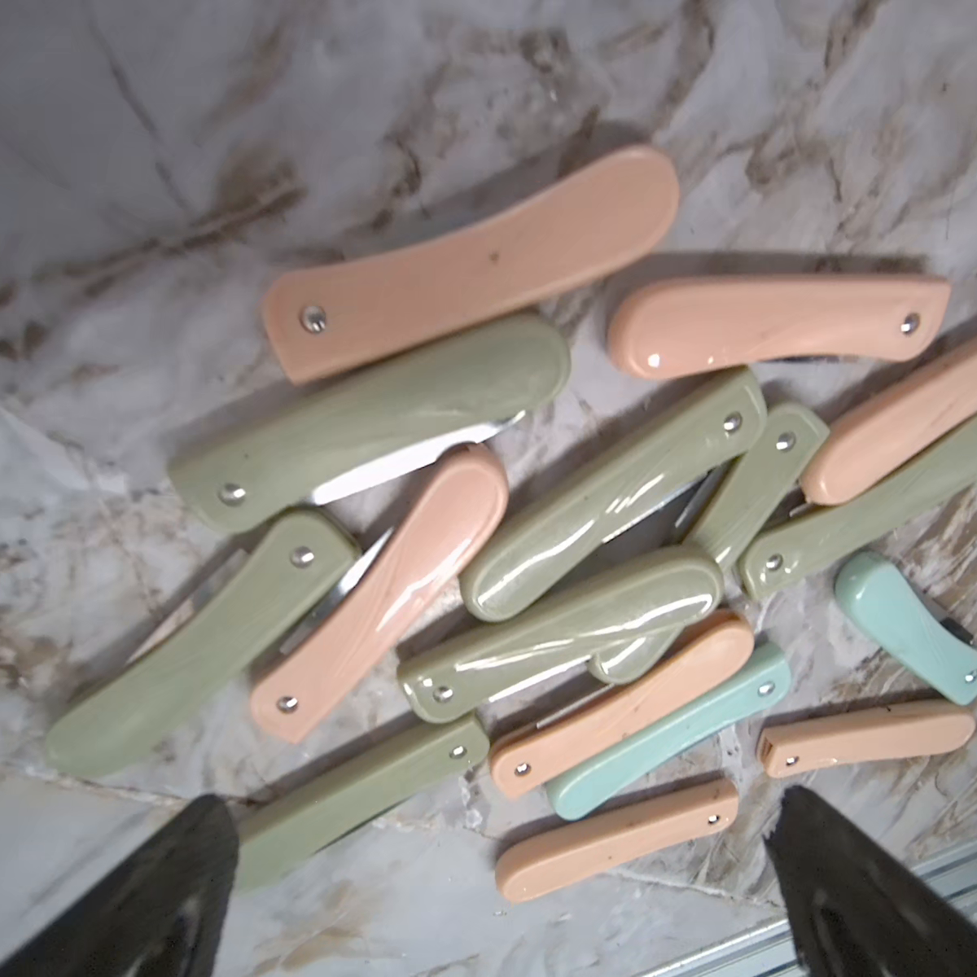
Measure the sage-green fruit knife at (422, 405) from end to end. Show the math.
True span: about 9.7 cm
Endpoints: (188, 506), (567, 344)
Span in pixels = sqrt((567 - 188)^2 + (506 - 344)^2) = 412 px
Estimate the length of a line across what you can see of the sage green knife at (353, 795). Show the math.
True span: about 2.0 cm
Endpoints: (337, 767), (368, 821)
Span in pixels = sqrt((368 - 337)^2 + (821 - 767)^2) = 62 px
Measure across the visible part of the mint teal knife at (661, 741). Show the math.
True span: about 9.5 cm
Endpoints: (555, 810), (786, 662)
Span in pixels = sqrt((786 - 555)^2 + (810 - 662)^2) = 274 px
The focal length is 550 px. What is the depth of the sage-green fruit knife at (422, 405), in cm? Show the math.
Depth = focal length * true span / span in pixels = 550 * 9.7 / 412 = 12.9 cm
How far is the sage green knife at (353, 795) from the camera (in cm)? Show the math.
Depth = focal length * true span / span in pixels = 550 * 2.0 / 62 = 17.7 cm
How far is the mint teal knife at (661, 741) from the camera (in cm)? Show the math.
Depth = focal length * true span / span in pixels = 550 * 9.5 / 274 = 19.1 cm
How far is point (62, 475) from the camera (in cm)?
13.0
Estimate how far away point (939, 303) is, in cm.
15.2
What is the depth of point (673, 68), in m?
0.126
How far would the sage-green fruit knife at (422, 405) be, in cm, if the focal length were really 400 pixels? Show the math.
Depth = focal length * true span / span in pixels = 400 * 9.7 / 412 = 9.4 cm
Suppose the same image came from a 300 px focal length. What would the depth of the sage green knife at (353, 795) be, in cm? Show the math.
Depth = focal length * true span / span in pixels = 300 * 2.0 / 62 = 9.7 cm
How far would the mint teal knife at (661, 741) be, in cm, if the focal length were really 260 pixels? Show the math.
Depth = focal length * true span / span in pixels = 260 * 9.5 / 274 = 9.0 cm
